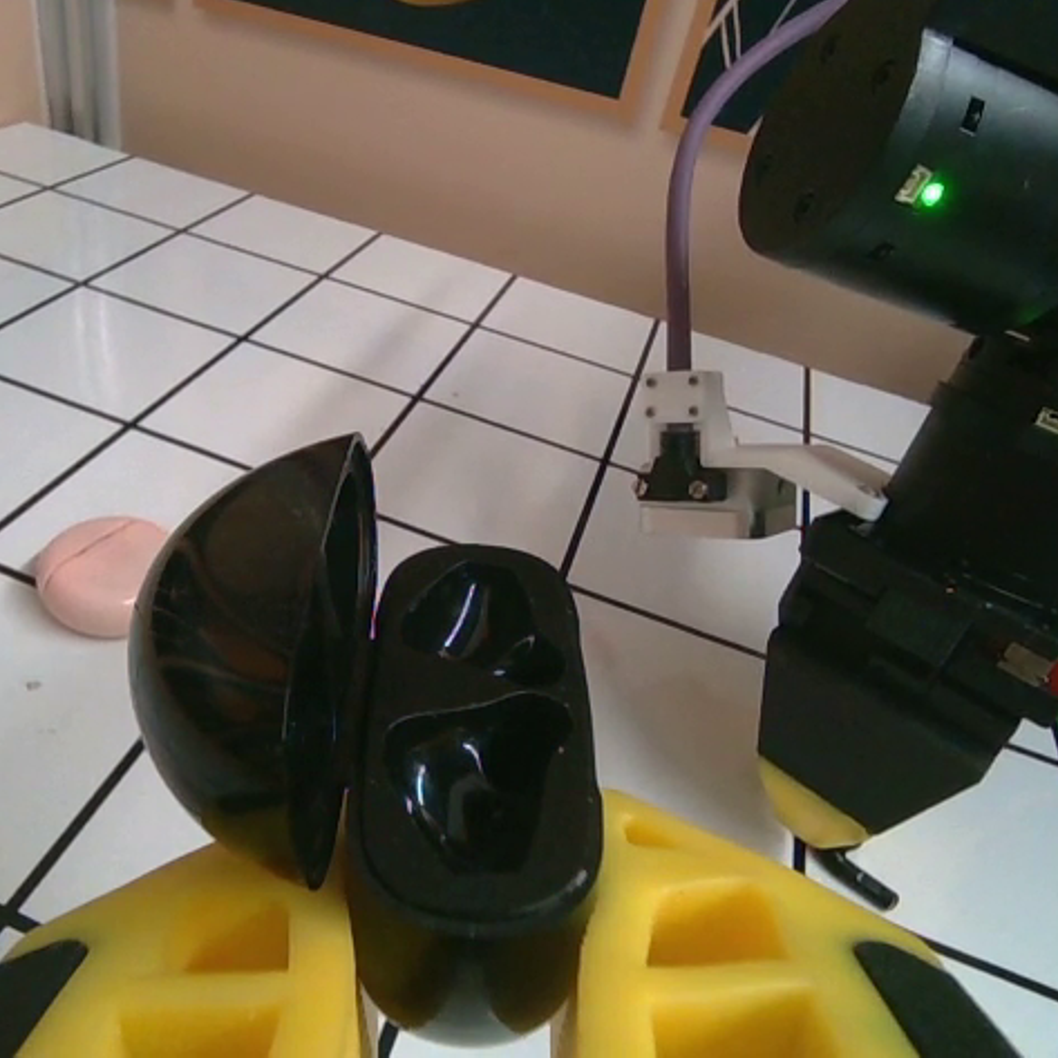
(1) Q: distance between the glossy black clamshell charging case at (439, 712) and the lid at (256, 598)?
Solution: 0.019 m
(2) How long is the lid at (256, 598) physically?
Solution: 0.033 m
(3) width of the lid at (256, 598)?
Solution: 0.021 m
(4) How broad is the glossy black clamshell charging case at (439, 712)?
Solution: 0.045 m
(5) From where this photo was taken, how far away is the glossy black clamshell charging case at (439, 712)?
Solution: 0.076 m
